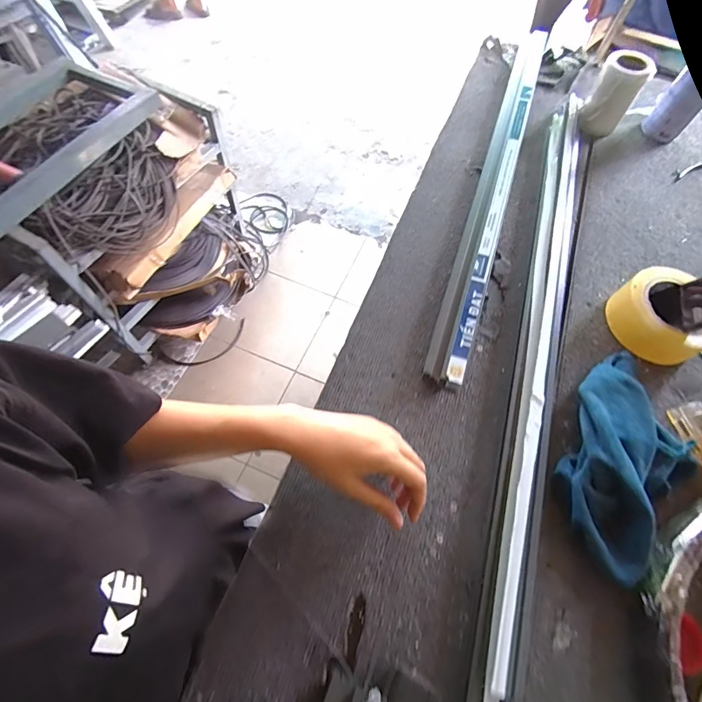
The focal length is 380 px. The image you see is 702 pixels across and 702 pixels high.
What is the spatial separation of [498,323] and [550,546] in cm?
26.2

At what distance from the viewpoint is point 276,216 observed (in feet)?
6.362

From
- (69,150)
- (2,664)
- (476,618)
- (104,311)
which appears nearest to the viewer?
(2,664)

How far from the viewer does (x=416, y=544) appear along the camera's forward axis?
379 mm

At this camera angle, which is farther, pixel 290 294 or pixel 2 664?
pixel 290 294

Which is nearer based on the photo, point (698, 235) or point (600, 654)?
point (600, 654)

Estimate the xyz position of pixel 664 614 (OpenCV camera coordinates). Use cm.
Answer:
(27.1, 22.8, 32.5)

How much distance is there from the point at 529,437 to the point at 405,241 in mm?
316

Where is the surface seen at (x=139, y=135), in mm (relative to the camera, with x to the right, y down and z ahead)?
(-586, -597, 1043)

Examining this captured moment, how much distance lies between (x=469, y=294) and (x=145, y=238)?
3.128ft

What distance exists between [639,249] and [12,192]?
1.161 meters

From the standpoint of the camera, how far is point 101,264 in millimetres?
1052

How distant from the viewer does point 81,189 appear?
97.4 cm

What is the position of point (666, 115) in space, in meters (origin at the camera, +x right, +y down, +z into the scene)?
(0.548, -0.409, 0.652)

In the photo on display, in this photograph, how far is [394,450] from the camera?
13.24 inches

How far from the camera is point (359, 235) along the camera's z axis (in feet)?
6.379

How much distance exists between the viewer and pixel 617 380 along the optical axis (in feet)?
1.421

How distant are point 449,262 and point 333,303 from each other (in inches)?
48.22

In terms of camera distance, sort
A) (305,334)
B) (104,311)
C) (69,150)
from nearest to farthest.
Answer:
1. (69,150)
2. (104,311)
3. (305,334)

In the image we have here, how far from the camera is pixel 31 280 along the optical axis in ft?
3.033

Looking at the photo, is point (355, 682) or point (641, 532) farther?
point (641, 532)

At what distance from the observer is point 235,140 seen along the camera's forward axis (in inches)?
88.46

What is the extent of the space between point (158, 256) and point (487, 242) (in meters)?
0.967
